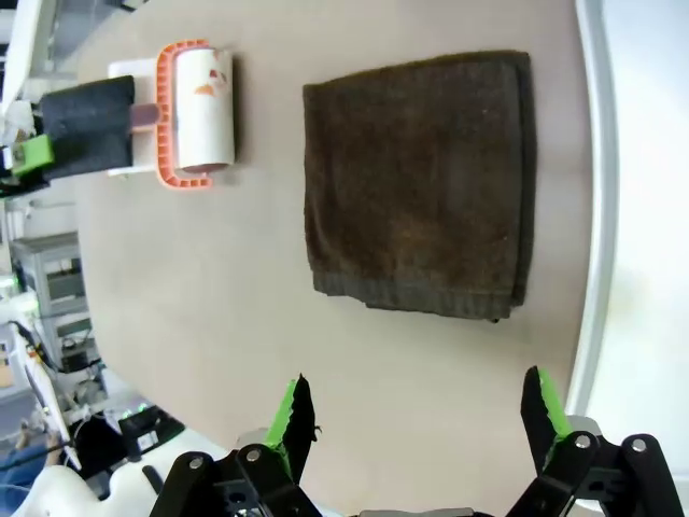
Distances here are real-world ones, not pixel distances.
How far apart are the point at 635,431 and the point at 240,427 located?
399 millimetres

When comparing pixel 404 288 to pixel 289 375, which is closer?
pixel 404 288

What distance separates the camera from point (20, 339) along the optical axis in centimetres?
172.6

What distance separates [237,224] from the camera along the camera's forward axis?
0.358m

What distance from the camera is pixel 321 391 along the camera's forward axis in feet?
1.108

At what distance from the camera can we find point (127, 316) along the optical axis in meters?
0.553

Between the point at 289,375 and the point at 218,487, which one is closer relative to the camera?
the point at 218,487

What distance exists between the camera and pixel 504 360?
0.781 ft

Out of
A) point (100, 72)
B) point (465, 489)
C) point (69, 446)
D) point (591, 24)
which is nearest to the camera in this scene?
point (591, 24)

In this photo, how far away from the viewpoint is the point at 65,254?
171.3 centimetres

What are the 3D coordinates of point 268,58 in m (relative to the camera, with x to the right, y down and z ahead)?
(-0.060, -0.181, 0.300)

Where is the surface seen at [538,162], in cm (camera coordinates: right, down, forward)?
(11.7, -6.3, 20.3)

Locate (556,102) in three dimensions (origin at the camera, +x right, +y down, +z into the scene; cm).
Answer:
(12.5, -9.7, 18.9)

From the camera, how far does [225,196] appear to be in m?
0.361

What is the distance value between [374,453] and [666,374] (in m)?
0.244

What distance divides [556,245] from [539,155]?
0.174 feet

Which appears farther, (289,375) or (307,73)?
(289,375)

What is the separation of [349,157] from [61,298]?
6.371 ft

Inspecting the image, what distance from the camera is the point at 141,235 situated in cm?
47.3

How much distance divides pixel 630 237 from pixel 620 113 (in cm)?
7.1

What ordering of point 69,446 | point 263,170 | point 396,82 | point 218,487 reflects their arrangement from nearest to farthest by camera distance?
point 218,487 → point 396,82 → point 263,170 → point 69,446

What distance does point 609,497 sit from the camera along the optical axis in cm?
6.9

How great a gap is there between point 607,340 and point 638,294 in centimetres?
3.4
